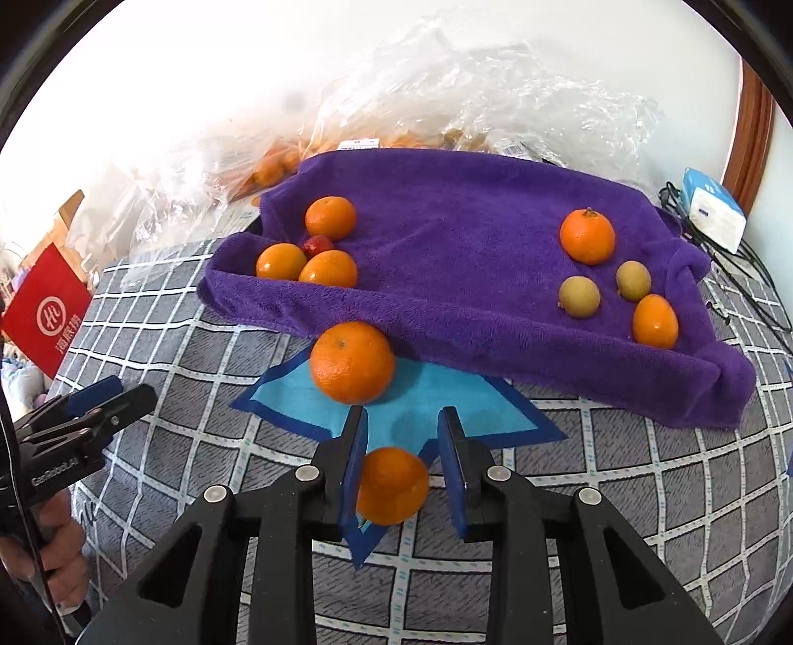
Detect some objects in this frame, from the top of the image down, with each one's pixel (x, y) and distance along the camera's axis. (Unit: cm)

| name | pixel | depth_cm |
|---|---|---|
| clear plastic bag | [418, 90] | 27.7 |
| orange fruit | [290, 160] | 33.2 |
| orange fruit | [268, 171] | 31.8 |
| orange fruit | [334, 218] | 20.7 |
| orange fruit | [587, 235] | 17.0 |
| small red fruit | [316, 244] | 19.4 |
| purple towel | [461, 261] | 19.7 |
| orange fruit | [283, 261] | 17.6 |
| orange fruit | [332, 267] | 16.7 |
| orange fruit | [655, 323] | 12.7 |
| orange fruit | [352, 362] | 13.0 |
| orange fruit | [394, 484] | 10.1 |

